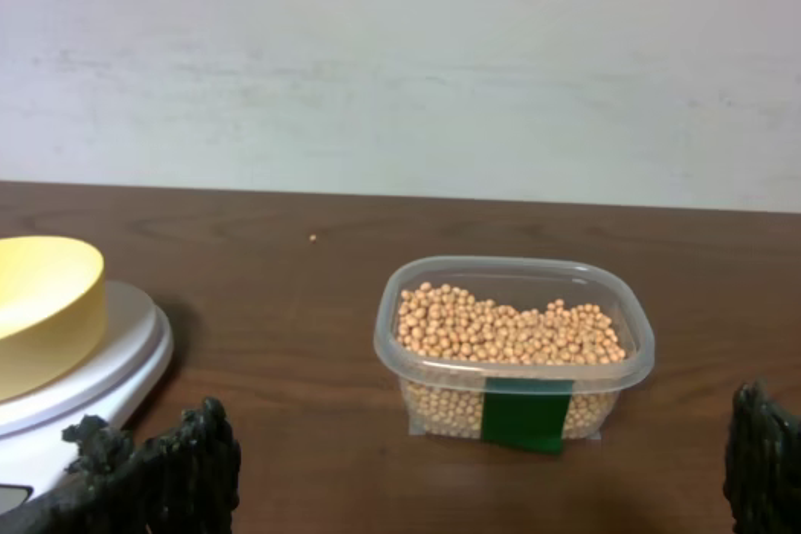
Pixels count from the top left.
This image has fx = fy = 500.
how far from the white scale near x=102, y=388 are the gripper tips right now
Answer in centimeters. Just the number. 28.0
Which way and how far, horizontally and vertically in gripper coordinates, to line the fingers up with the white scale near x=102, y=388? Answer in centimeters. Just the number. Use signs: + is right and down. (-21.0, 10.5)
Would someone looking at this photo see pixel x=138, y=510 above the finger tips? no
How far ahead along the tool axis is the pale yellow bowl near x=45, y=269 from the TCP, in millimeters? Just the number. 213
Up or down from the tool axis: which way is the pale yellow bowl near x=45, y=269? down
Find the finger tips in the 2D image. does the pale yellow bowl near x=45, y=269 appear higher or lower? higher
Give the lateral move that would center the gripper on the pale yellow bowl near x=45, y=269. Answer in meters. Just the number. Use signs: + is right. -0.274
